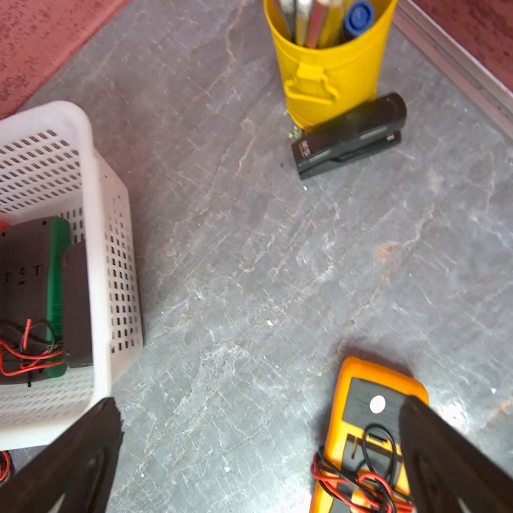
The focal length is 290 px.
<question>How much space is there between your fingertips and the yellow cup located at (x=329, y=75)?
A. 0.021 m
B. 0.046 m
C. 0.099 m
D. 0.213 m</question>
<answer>D. 0.213 m</answer>
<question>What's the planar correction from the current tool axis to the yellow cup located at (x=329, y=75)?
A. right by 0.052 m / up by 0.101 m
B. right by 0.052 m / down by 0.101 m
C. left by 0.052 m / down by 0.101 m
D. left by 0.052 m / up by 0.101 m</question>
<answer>A. right by 0.052 m / up by 0.101 m</answer>
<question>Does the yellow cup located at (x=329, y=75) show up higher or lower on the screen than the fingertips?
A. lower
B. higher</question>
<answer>B. higher</answer>
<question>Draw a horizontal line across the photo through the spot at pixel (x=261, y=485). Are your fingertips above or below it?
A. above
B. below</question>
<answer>A. above</answer>
